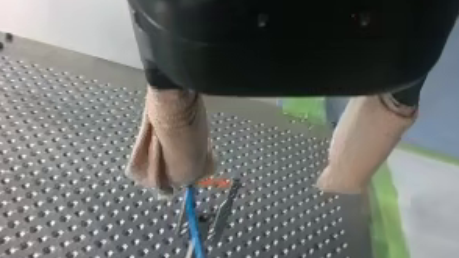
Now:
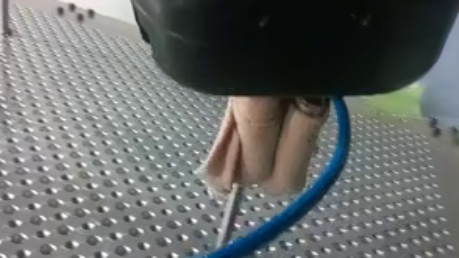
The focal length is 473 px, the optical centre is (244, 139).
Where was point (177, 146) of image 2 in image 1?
[122, 199]
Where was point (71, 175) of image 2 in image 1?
[36, 254]
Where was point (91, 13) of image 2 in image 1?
[9, 37]
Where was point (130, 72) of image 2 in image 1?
[64, 114]
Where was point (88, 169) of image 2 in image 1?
[49, 244]
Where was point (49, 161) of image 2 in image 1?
[13, 243]
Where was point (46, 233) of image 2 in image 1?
out of view
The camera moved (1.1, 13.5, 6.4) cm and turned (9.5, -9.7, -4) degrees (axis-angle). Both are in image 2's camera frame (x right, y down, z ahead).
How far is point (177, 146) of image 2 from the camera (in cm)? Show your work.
Same point in image 1: (122, 199)
Lens distortion: small
With the camera's turn undone = (122, 199) rotated by (-9.5, 9.7, 4) degrees = (195, 272)
Disparity in y = 272 - 146 = 126 px
Pixels from centre = 272 - 139 = 133 px
Depth = (focal length * move down - pixels from centre * move ahead) / disparity = (473 * 13.5 - 133 * 6.4) / 126 = (6385.5 - 851.2) / 126 = 5534.3 / 126 = 43.9 cm
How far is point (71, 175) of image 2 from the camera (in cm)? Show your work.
Same point in image 1: (36, 254)
Lens distortion: small
With the camera's turn undone = (36, 254) rotated by (-9.5, 9.7, 4) degrees = (108, 319)
Disparity in y = 319 - 175 = 144 px
Pixels from centre = 319 - 139 = 180 px
Depth = (focal length * move down - pixels from centre * move ahead) / disparity = (473 * 13.5 - 180 * 6.4) / 144 = (6385.5 - 1152) / 144 = 5233.5 / 144 = 36.3 cm
